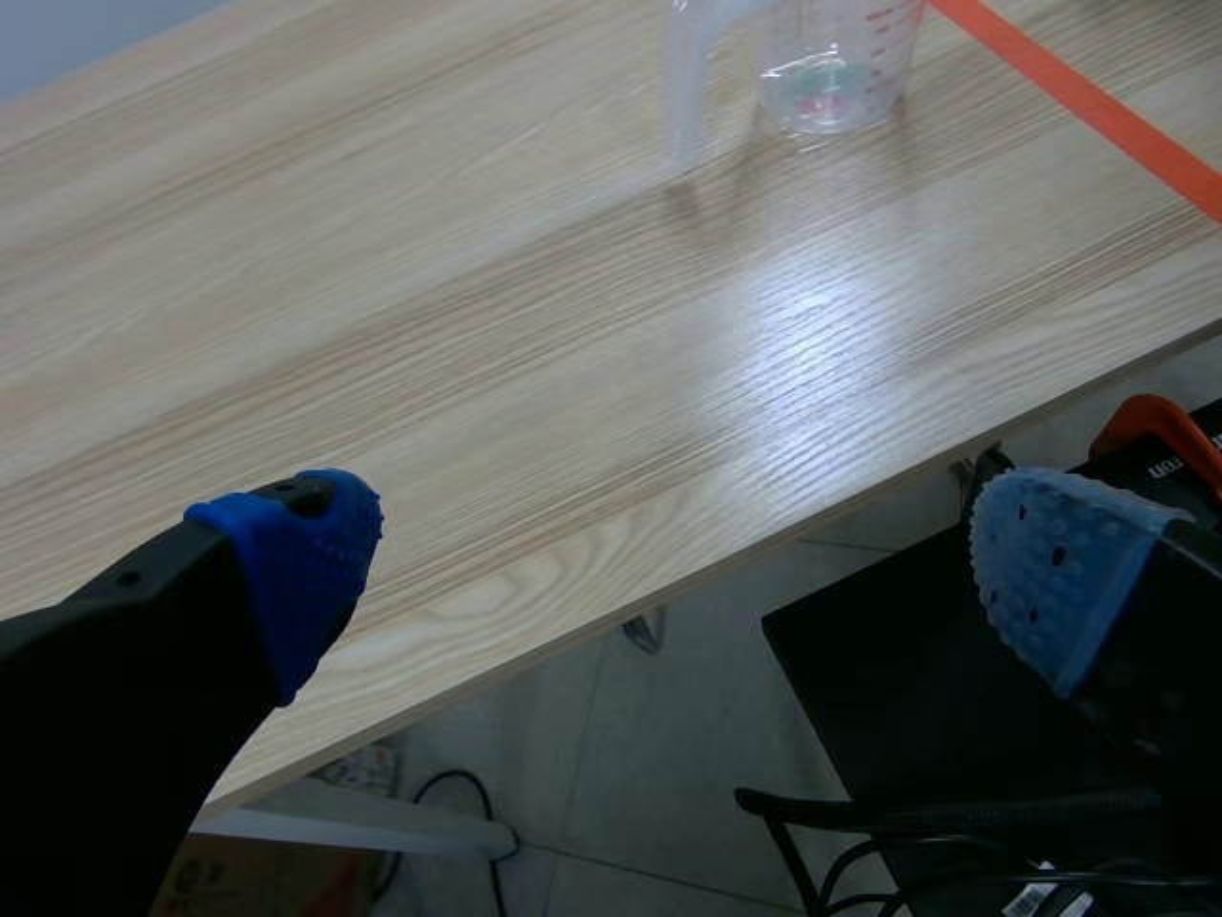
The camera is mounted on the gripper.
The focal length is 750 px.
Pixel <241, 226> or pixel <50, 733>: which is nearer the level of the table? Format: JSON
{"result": "pixel <241, 226>"}
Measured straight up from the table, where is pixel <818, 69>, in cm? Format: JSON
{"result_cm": 3.9}
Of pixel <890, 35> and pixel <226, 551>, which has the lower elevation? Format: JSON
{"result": "pixel <890, 35>"}
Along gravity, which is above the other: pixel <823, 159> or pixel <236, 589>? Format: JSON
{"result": "pixel <236, 589>"}
